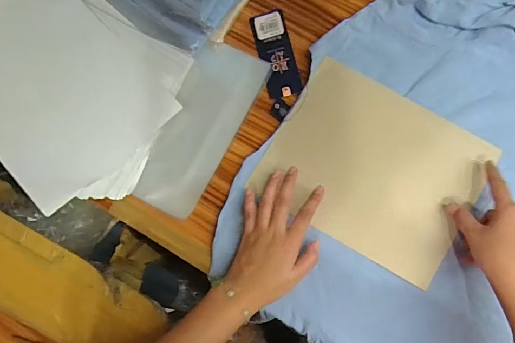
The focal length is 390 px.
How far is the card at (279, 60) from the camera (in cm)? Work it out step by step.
Endpoints: (264, 13), (287, 97)
Physical size ≈ 11.4 cm
Size in the image = √((287 - 264)² + (97 - 13)²) = 87 px
Depth = focal length × physical size / size in the image = 390 × 11.4 / 87 = 51.1 cm
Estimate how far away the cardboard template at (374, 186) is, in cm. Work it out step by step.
Endpoints: (273, 136), (454, 237)
Physical size ≈ 25.7 cm
Size in the image = √((454 - 273)² + (237 - 136)²) = 207 px
Depth = focal length × physical size / size in the image = 390 × 25.7 / 207 = 48.4 cm
